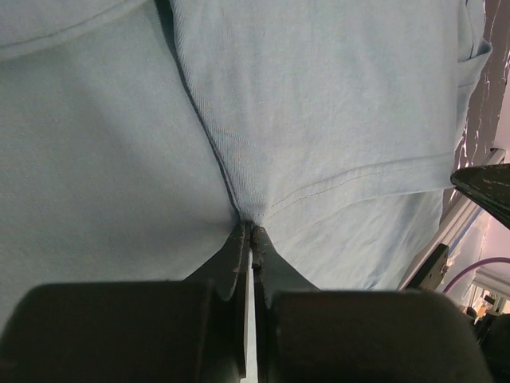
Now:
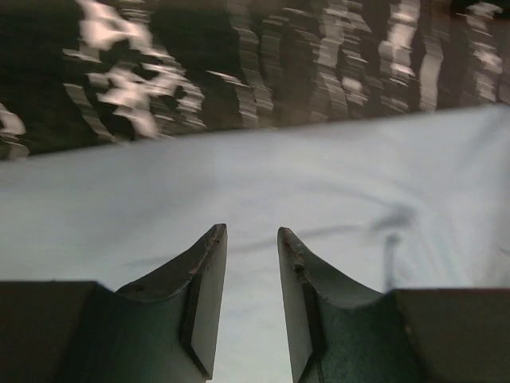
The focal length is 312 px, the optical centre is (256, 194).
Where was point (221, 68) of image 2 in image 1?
out of view
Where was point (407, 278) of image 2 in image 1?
[270, 141]
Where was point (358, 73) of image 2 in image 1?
out of view
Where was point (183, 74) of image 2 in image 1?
out of view
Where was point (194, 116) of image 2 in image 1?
out of view
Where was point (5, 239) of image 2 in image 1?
out of view
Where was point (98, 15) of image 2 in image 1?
out of view
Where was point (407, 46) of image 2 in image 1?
out of view
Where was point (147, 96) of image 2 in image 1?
out of view
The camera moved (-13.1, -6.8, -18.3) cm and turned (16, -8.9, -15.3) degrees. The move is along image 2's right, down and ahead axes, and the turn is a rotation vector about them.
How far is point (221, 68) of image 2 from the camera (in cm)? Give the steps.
In image 1: out of view, so can't triangulate
Depth ≈ 19.1 cm
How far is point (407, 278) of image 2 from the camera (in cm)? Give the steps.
In image 1: (270, 141)
Lens distortion: small
With the camera's turn undone = (270, 141) rotated by (-16, 8.9, 15.3) degrees = (321, 240)
Shift in x = 321 − 407 = -86 px
Pixels from centre = 321 − 256 = 65 px
Depth = (focal length × move right − pixels from centre × move ahead) / shift = (312 × (-13.1) − 65 × (-18.3)) / (-86) = (-4087.2 − (-1189.5)) / (-86) = -2897.7 / (-86) = 33.7 cm
